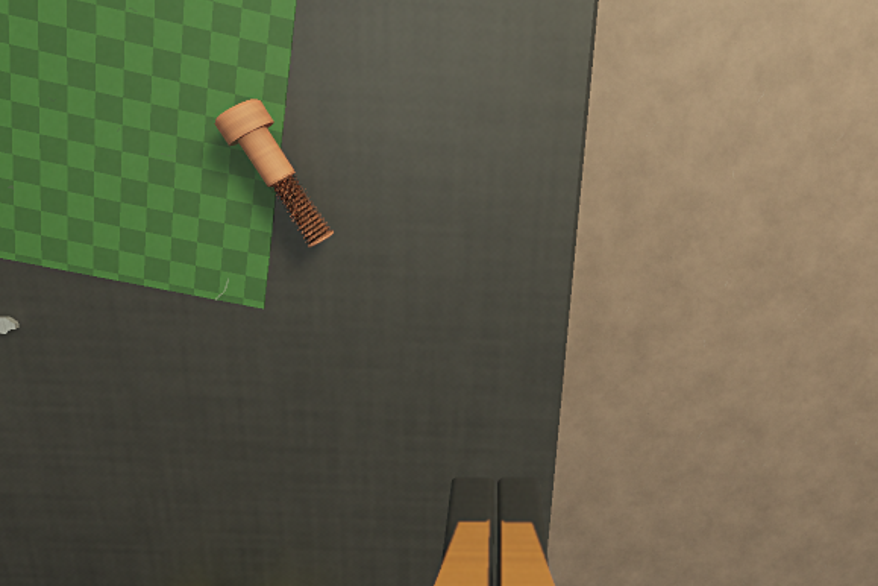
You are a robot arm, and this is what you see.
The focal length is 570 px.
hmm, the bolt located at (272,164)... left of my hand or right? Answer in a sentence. Relative to my fingers, the bolt located at (272,164) is on my left.
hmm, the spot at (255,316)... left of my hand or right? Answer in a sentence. Relative to my fingers, the spot at (255,316) is on my left.
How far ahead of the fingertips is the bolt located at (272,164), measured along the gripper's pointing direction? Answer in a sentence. Along where the gripper points, the separation between its tips and the bolt located at (272,164) is 11.3 centimeters.
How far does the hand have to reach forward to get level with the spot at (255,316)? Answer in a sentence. Looking down the gripper's axis, the fingertips are behind the spot at (255,316) by 12.9 centimeters.
